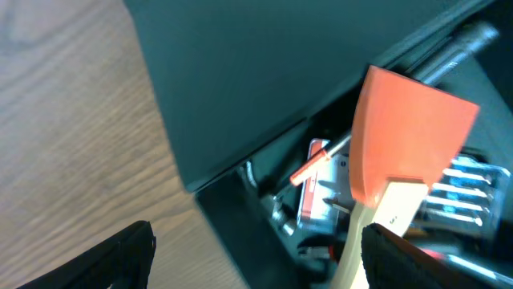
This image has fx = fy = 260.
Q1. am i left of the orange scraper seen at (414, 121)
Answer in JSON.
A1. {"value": true}

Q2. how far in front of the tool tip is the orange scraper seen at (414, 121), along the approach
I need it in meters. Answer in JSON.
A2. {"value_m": 0.059}

